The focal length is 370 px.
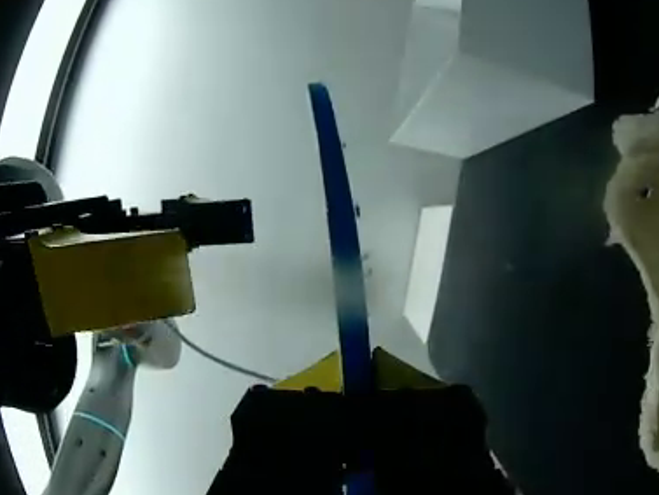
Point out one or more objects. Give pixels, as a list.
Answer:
- insole (339, 245)

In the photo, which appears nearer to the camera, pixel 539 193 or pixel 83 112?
pixel 539 193

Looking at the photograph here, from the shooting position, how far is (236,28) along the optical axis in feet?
4.656

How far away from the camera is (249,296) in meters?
1.530

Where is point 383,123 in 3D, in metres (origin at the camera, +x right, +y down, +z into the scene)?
(0.220, -0.515, 1.466)

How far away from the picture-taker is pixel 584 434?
206 mm

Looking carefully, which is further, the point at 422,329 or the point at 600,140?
the point at 422,329

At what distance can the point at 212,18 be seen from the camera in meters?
1.416

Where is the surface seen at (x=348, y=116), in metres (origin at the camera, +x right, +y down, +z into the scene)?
(0.074, -0.541, 1.464)

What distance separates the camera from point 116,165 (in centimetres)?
148.1

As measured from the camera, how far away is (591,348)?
226 mm

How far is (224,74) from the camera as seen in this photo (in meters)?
1.444

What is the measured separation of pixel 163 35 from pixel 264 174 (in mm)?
881

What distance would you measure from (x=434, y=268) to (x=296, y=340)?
0.683 metres

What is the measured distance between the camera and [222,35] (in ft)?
4.673

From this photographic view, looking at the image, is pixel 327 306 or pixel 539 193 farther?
pixel 327 306

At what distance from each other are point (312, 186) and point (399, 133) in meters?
0.972

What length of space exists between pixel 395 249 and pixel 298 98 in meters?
0.755
